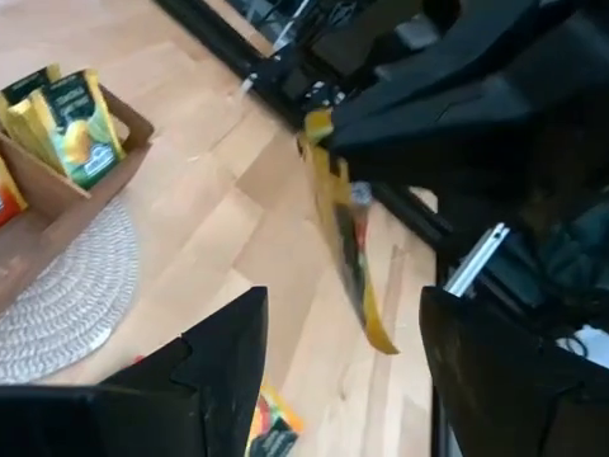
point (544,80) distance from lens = 106mm
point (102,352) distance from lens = 275mm
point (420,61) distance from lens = 126mm
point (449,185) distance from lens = 131mm
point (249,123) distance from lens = 557mm
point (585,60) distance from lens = 100mm
